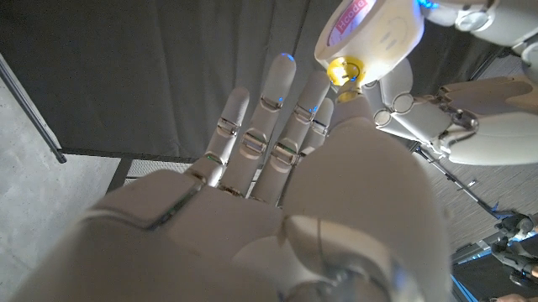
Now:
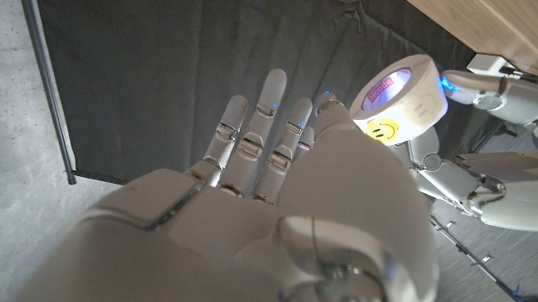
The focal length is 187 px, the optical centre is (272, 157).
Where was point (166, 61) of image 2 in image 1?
[120, 11]
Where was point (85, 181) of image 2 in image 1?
[76, 158]
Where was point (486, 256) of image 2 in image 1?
[472, 181]
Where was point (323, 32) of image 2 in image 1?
out of view
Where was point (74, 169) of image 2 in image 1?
[59, 147]
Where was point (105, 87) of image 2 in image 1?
[59, 53]
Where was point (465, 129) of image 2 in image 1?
[465, 56]
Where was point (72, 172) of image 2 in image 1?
[58, 150]
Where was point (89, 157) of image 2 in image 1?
[70, 134]
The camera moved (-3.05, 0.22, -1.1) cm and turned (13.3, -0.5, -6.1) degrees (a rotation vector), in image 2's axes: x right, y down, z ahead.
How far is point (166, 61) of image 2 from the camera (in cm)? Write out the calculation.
In image 1: (120, 11)
Lens distortion: small, but non-square pixels can throw off triangulation
Estimated depth ≈ 54.7 cm
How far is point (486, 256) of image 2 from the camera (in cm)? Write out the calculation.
In image 1: (472, 181)
Lens distortion: small, but non-square pixels can throw off triangulation
Estimated depth ≈ 198.7 cm
